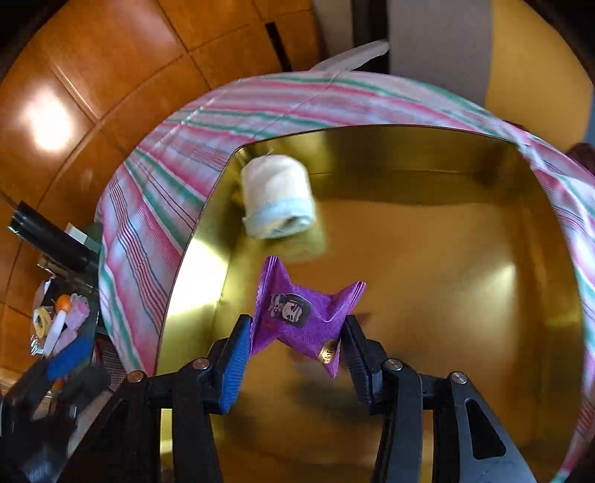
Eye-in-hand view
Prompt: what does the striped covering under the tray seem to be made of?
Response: fabric

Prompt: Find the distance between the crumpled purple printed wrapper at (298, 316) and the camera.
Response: about 0.108 meters

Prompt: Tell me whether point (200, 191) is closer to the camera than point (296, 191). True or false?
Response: false

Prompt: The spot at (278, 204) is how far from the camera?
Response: about 0.167 meters

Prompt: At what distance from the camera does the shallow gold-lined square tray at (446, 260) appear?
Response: about 0.144 meters

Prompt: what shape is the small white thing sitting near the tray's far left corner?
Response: cylindrical

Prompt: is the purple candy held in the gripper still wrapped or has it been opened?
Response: it's still wrapped, with both ends of the wrapper closed.

